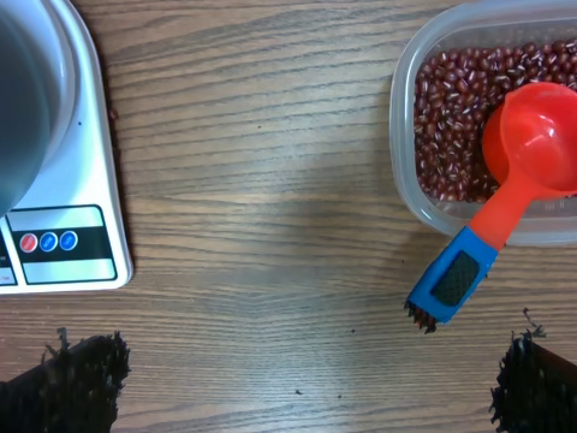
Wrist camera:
The fingertips lie closer to one of the scale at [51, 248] and the orange scoop at [545, 136]: the orange scoop.
The range from the camera to the bowl at [505, 23] is 7.3 inches.
To line the gripper up with the bowl at [505, 23], it needs to move 3.5 inches to the right.
In image space, the end effector points at the bowl at [505, 23] after moving up.
